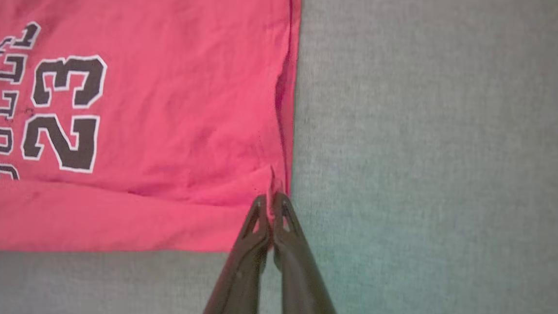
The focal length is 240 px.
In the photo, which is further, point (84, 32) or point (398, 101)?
point (84, 32)

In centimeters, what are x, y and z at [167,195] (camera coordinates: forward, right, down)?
(16.5, -7.9, 2.7)

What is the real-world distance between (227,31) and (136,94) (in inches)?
3.17

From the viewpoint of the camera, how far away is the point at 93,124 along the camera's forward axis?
0.590 ft

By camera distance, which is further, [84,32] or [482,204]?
[84,32]

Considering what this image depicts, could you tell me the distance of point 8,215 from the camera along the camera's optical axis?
0.172 metres

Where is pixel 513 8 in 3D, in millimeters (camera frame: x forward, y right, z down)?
(157, 148, -94)

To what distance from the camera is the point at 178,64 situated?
0.572 ft

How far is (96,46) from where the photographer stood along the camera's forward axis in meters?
0.191

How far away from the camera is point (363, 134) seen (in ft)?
0.503

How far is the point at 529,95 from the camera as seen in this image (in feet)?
0.475

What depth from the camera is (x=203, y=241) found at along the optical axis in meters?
0.145

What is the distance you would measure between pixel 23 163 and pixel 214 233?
0.188 metres

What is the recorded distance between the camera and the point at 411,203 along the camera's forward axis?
5.61 inches

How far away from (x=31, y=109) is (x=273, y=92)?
20.9cm

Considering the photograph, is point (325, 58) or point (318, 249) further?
point (325, 58)

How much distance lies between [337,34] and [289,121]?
0.067 m

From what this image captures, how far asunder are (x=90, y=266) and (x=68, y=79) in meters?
0.154

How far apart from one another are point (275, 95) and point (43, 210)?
0.645ft

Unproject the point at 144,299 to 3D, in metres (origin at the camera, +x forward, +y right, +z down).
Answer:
(0.169, -0.104, 0.110)

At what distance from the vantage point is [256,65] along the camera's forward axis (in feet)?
0.550
